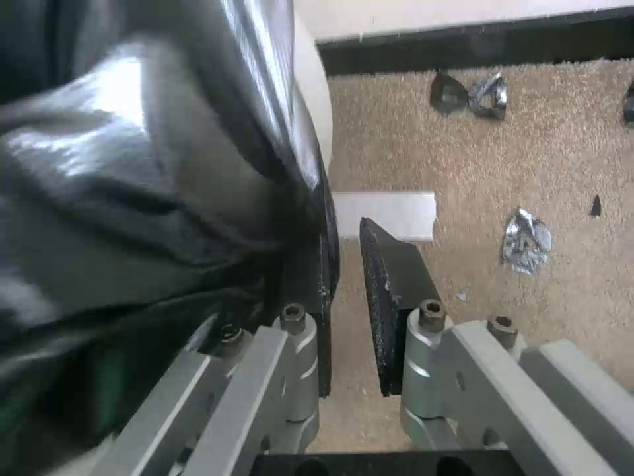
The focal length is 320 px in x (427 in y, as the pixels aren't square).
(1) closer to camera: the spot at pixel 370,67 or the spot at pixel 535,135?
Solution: the spot at pixel 535,135
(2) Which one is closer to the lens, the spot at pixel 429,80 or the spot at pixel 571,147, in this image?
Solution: the spot at pixel 571,147
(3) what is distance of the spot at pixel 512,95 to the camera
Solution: 43.2 centimeters
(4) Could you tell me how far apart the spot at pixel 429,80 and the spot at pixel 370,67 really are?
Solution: 8.9 centimeters
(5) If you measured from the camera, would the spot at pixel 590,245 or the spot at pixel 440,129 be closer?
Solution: the spot at pixel 590,245
